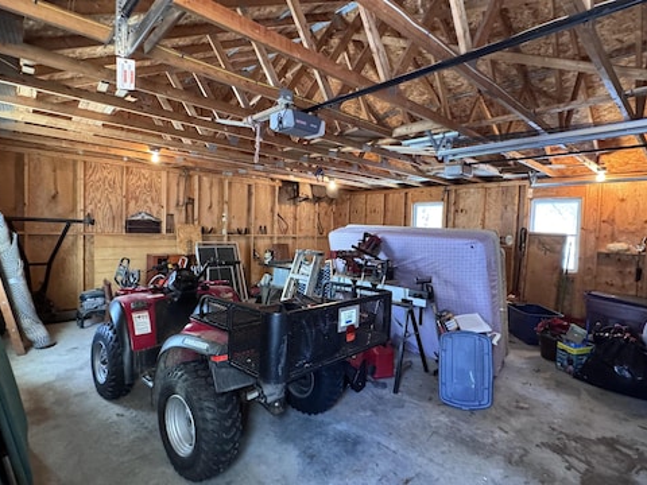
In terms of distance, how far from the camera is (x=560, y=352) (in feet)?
12.8

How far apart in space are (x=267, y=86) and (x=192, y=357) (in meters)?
2.04

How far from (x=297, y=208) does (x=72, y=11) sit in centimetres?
635

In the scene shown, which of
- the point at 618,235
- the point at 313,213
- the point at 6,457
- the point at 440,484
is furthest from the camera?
the point at 313,213

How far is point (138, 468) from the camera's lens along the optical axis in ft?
6.95

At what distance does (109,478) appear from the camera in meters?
2.03

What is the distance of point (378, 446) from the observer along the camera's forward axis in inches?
95.6

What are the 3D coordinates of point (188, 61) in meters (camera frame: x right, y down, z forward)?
(-0.89, -1.20, 2.34)

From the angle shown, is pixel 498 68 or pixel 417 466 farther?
pixel 498 68

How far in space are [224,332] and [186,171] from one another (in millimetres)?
5063

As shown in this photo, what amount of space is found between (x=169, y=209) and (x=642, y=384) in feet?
22.2

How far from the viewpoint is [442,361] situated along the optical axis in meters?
3.21

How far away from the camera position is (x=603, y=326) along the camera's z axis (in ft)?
13.3

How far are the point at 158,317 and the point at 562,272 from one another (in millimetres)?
6062

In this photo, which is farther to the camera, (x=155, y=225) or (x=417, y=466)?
(x=155, y=225)

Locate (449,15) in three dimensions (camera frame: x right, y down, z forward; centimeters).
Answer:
(116, -208, 324)

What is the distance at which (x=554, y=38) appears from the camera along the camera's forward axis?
3198 mm

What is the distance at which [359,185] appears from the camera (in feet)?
26.8

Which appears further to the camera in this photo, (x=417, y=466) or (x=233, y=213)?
(x=233, y=213)

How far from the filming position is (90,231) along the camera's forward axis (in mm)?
5495

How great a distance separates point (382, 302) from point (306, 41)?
5.76ft

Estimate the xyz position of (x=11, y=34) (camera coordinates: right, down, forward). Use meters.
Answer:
(-1.90, -1.27, 2.16)

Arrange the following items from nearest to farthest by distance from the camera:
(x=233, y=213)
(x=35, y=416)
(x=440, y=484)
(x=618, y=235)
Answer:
(x=440, y=484) < (x=35, y=416) < (x=618, y=235) < (x=233, y=213)
